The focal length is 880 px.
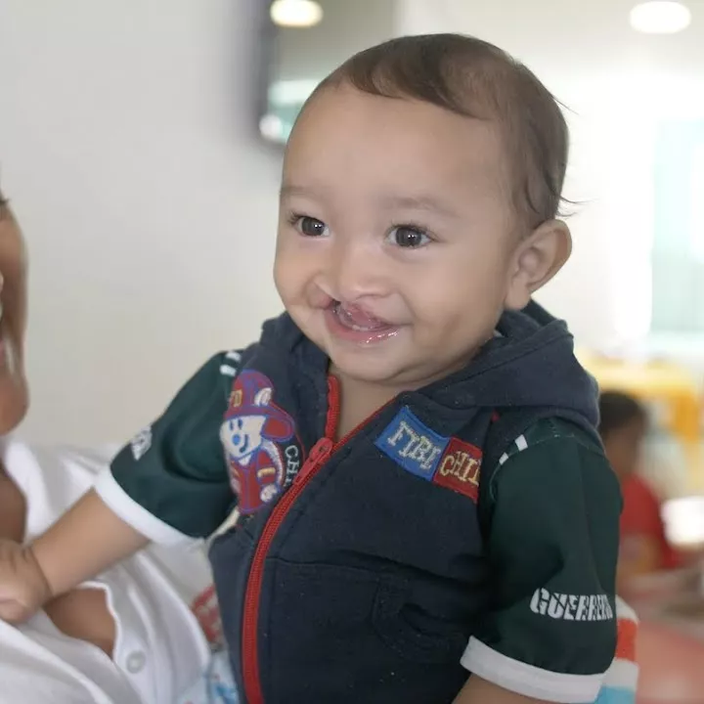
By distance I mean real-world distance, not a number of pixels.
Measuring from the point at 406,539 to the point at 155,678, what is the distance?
26 cm

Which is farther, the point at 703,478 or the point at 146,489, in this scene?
the point at 703,478

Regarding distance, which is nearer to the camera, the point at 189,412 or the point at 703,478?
the point at 189,412

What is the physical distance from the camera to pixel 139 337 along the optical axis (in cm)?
156

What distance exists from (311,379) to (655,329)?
1734mm

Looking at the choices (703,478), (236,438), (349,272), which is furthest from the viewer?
(703,478)

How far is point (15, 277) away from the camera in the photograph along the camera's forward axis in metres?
0.86

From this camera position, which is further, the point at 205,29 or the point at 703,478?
the point at 703,478

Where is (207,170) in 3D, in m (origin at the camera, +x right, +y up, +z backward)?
(-0.26, 0.33, -1.59)

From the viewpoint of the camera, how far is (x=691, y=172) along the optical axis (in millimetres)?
2146

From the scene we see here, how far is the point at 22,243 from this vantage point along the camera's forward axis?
0.88 metres

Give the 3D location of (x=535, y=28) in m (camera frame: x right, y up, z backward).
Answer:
(0.38, 0.68, -1.84)

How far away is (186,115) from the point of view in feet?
5.12

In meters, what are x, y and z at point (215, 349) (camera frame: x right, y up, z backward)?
(-0.25, 0.00, -1.65)

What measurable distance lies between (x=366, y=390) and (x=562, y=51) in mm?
1488

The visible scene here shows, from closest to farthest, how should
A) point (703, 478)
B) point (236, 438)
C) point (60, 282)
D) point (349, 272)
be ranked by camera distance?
point (349, 272), point (236, 438), point (60, 282), point (703, 478)

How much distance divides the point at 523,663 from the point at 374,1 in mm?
1363

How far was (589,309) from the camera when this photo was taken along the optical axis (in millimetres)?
1977

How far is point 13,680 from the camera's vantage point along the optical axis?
0.62 m

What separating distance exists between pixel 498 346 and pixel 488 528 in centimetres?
13

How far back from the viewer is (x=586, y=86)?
2020mm

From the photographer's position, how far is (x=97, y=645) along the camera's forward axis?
726mm

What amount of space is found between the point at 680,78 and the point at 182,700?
1.94 metres
